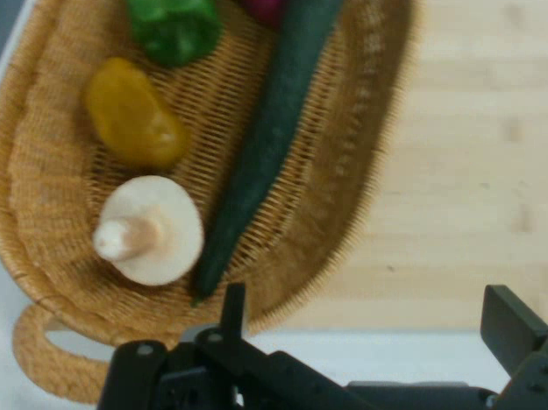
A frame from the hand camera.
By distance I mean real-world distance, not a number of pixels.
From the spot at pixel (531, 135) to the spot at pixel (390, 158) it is 10.9 centimetres.
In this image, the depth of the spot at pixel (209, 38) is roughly 40.3 centimetres.
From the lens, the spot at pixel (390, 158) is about 41.3 centimetres away.
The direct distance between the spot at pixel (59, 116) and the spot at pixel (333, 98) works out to 21.0 centimetres.
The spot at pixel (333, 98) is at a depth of 41.5 centimetres.
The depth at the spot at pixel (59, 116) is 40.5 centimetres.
